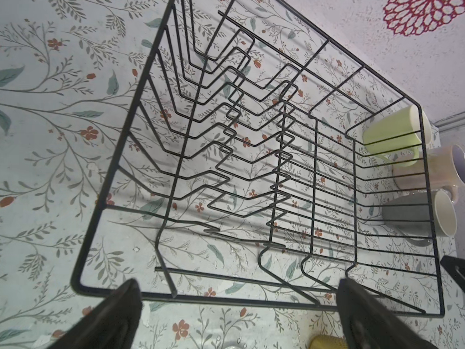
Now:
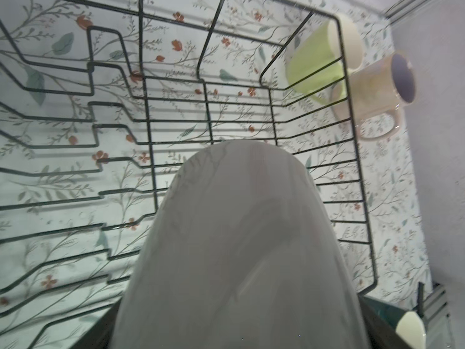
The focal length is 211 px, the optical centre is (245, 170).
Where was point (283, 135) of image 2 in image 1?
[360, 176]
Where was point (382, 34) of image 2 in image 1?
[433, 136]
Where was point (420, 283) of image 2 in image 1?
out of view
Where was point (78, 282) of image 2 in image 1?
[214, 217]
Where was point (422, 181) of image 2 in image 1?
hidden
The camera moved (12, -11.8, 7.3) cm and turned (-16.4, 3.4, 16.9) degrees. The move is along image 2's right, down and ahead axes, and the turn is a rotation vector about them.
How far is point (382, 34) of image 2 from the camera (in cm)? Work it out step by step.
In image 1: (433, 136)
Lens distortion: small, but non-square pixels can throw off triangulation
Estimated depth: about 54.9 cm
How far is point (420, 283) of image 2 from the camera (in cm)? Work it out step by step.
In image 1: out of view, so can't triangulate
Estimated depth: about 51.5 cm
